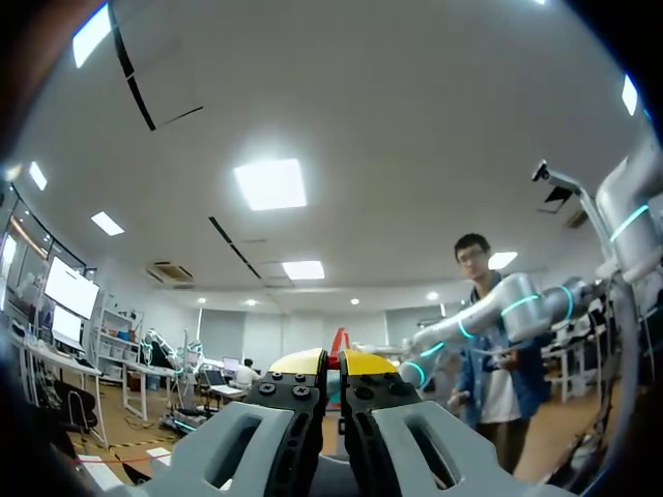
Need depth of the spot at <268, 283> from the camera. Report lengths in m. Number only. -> 3.95
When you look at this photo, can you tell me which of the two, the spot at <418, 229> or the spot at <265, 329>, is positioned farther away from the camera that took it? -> spot at <265, 329>
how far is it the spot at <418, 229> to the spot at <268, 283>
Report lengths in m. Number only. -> 2.78
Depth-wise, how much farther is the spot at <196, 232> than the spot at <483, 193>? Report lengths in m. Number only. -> 0.48
